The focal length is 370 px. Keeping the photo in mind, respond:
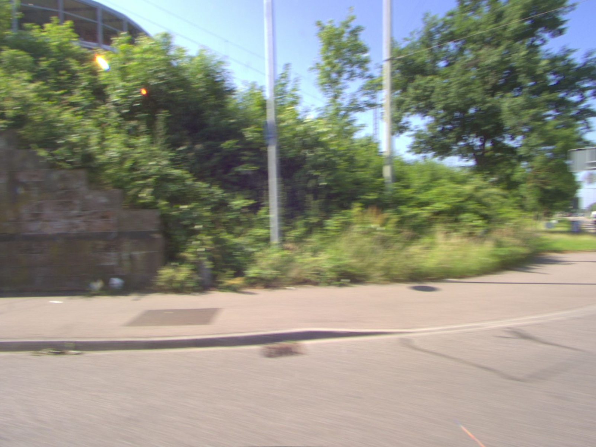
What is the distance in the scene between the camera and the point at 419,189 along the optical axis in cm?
1342

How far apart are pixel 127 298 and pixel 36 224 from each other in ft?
8.96

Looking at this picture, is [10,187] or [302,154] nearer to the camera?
[10,187]

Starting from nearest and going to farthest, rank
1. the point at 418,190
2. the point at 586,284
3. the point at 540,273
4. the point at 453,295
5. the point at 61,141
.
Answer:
the point at 453,295 → the point at 61,141 → the point at 586,284 → the point at 540,273 → the point at 418,190

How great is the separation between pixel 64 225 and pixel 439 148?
103 feet

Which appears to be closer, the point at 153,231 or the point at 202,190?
the point at 153,231

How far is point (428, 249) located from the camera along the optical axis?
32.8 ft

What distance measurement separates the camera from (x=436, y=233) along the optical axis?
34.6 ft

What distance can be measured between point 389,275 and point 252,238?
3284 millimetres

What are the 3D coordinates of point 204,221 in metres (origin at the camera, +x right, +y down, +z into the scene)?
(-2.11, -0.03, 8.14)

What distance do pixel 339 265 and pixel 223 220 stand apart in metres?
3.16

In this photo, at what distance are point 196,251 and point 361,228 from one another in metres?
4.19

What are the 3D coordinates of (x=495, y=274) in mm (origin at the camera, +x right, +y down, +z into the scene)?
(5142, 1282, 9781)

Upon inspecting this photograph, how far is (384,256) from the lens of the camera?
895cm

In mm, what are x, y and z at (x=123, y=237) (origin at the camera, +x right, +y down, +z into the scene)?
(-3699, 278, 7551)

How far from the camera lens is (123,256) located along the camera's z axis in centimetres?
752

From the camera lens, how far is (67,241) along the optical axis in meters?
7.52

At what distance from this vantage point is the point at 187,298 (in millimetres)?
6999

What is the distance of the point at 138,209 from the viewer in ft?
25.7

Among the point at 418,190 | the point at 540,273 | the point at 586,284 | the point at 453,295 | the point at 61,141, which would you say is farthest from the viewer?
the point at 418,190

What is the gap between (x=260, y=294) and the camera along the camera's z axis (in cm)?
714

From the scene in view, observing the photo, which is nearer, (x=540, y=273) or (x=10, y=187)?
(x=10, y=187)

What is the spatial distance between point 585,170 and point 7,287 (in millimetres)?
19378
